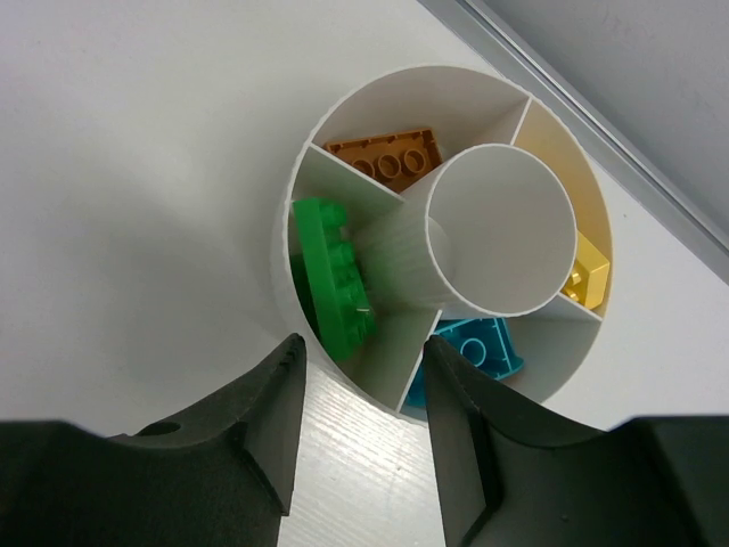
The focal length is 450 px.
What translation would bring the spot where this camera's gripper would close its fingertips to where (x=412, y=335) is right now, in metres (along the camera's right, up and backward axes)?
(0.019, 0.000, -0.031)

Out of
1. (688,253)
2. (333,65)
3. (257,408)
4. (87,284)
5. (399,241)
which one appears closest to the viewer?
(257,408)

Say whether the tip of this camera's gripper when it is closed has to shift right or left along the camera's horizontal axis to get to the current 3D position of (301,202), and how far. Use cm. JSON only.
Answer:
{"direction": "left", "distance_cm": 2.5}

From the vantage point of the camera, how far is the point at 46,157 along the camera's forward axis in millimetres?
219

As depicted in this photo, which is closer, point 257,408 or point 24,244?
point 257,408

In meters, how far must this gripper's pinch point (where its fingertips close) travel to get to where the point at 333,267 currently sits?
0.040

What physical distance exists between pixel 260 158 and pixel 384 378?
5.71 inches

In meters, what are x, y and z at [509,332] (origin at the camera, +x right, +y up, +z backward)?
(0.072, -0.029, -0.231)

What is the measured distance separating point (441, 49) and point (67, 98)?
0.729 ft

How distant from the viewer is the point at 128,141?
231 mm

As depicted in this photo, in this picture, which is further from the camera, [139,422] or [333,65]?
[333,65]

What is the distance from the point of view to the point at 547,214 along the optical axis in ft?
0.573

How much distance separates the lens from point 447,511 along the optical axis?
0.105m

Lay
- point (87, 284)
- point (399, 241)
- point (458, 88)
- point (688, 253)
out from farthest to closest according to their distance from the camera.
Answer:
point (688, 253) → point (87, 284) → point (458, 88) → point (399, 241)

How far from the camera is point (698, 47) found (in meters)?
0.294

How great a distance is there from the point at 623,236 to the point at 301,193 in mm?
257

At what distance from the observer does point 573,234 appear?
6.54 inches

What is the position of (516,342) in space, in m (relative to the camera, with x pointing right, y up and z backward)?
(0.074, -0.033, -0.226)

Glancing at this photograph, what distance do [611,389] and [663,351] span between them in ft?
0.190

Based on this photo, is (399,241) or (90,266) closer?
(399,241)

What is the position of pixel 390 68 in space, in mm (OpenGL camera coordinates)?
(13, 132, -284)

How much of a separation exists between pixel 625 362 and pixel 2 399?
0.371 m

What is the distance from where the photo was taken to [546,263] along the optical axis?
0.563 ft

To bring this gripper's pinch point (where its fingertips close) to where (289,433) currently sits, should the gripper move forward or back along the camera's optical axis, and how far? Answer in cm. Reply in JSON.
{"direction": "back", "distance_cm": 3.8}

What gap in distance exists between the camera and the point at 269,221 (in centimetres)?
25.0

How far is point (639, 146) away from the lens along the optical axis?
1.212 ft

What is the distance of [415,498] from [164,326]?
17.0 cm
